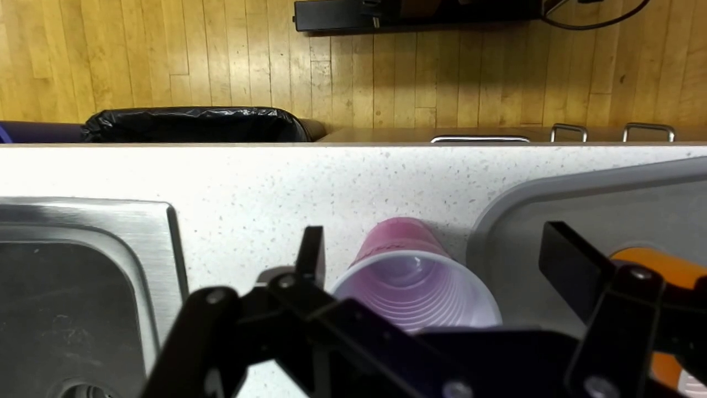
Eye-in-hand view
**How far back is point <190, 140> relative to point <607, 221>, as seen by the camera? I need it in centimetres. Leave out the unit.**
37.3

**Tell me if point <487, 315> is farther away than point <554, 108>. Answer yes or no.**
No

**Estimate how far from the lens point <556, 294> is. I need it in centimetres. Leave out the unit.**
31.7

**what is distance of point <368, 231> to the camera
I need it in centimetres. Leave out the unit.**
31.4

